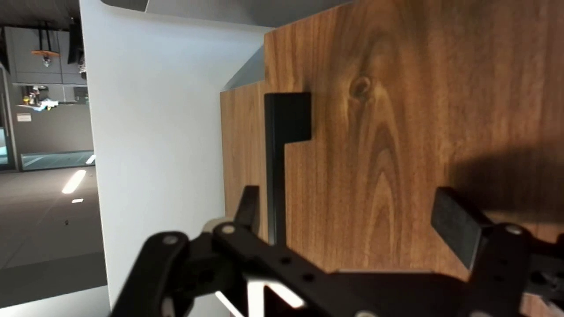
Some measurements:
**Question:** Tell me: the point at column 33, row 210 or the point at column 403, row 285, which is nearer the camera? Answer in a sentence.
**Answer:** Of the point at column 403, row 285 and the point at column 33, row 210, the one nearer the lens is the point at column 403, row 285.

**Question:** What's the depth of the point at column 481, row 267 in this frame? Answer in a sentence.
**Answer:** Along the camera's viewing axis, the point at column 481, row 267 is 0.089 meters out.

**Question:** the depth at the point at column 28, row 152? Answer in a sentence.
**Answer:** The estimated depth of the point at column 28, row 152 from the camera is 6.031 meters.

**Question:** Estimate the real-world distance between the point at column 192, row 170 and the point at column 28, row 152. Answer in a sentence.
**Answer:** The point at column 192, row 170 and the point at column 28, row 152 are 6.853 meters apart.

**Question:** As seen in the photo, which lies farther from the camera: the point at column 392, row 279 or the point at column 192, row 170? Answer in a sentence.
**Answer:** Out of the point at column 392, row 279 and the point at column 192, row 170, the one further from the camera is the point at column 192, row 170.

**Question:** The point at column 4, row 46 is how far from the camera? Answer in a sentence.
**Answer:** The depth of the point at column 4, row 46 is 5.008 meters.

